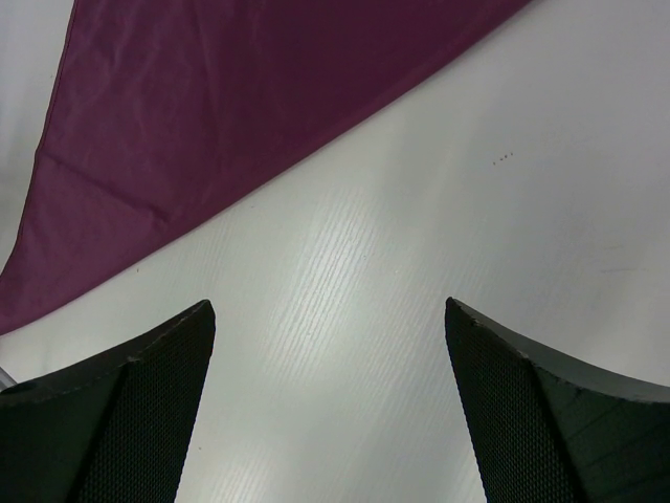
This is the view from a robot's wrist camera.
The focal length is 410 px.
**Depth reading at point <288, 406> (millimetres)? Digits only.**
336

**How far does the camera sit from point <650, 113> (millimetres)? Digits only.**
242

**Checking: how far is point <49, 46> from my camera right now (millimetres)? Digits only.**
459

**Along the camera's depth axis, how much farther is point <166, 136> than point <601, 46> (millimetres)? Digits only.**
137

